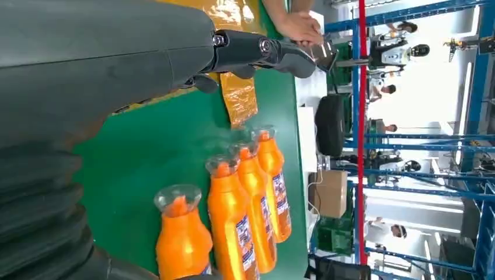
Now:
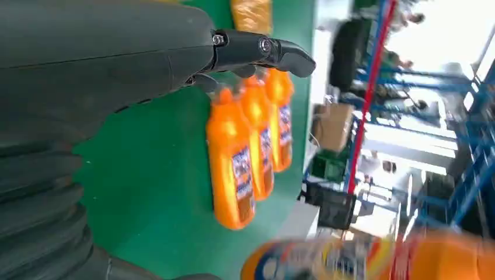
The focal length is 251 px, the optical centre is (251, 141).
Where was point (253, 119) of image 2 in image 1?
[250, 189]
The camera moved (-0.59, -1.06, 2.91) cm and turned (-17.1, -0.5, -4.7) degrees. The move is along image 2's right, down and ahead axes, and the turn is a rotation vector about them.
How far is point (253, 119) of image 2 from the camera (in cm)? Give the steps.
Same point in image 1: (250, 189)
Lens distortion: small
Corrected for the turn = (250, 189) rotated by (17.1, 0.5, 4.7) degrees = (251, 113)
Parallax in y = 113 - 119 = -6 px, too small to triangulate
Depth: about 44.6 cm
